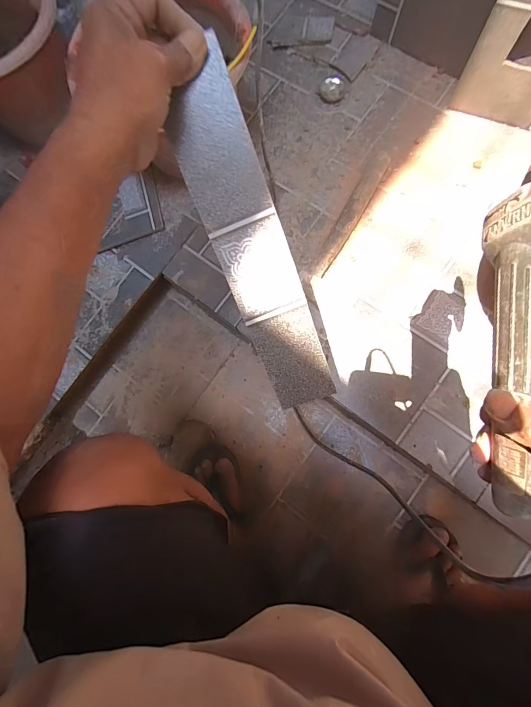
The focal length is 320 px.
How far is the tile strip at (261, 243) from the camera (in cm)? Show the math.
Opposite edges: (206, 36), (331, 395)
True span: about 41.3 cm
Apparent span = sqrt((331 - 206)^2 + (395 - 36)^2) = 380 px
Depth = focal length * true span / apparent span = 320 * 41.3 / 380 = 34.8 cm
